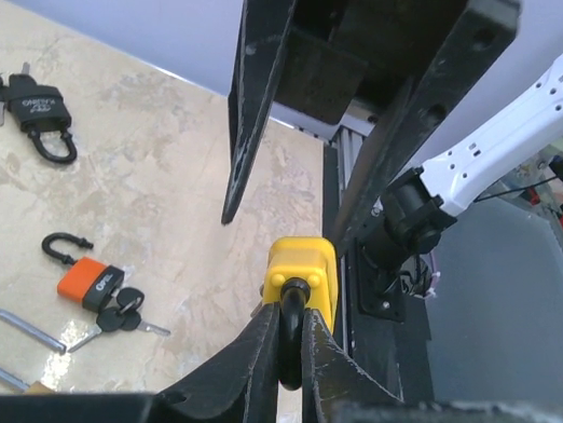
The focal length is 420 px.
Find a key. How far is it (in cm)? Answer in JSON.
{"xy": [133, 319], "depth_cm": 39.7}
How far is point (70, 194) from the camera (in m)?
0.448
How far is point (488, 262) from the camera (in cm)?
74.6
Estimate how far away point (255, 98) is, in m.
0.170
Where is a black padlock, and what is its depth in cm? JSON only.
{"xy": [38, 107], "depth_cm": 46.3}
